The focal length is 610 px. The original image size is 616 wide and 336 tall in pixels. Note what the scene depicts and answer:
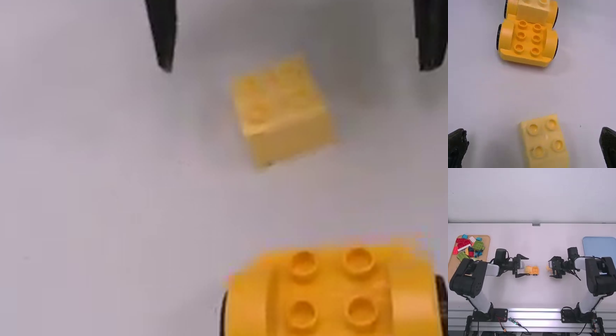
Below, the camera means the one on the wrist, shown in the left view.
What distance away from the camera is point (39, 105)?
0.989 ft

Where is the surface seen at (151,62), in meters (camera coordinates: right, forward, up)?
(-0.036, 0.302, 0.052)

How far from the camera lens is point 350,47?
10.69 inches

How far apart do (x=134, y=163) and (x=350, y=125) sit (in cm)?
9.1

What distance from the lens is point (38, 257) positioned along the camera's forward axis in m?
0.237

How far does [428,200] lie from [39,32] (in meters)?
0.242

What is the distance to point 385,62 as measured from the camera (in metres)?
0.260

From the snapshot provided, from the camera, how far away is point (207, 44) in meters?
0.300

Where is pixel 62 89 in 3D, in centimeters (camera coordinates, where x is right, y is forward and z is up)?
(-8.0, 30.5, 3.9)

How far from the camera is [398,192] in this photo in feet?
0.703

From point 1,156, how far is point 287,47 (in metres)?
0.141

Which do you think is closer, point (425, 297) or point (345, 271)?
point (425, 297)

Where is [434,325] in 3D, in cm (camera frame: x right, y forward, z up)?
(5.2, 14.9, -3.9)

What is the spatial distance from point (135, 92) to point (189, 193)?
0.241 ft

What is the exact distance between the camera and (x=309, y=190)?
225mm

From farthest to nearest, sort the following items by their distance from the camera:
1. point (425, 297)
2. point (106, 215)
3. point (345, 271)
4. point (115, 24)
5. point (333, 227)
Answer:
point (115, 24)
point (106, 215)
point (333, 227)
point (345, 271)
point (425, 297)

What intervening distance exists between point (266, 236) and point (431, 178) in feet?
0.205

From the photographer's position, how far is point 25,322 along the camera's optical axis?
21.9 centimetres

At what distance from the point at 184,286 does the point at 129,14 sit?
0.593 ft

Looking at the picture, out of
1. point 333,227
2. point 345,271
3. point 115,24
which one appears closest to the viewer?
point 345,271

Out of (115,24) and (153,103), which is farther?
(115,24)

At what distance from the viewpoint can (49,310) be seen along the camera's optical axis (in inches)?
8.66
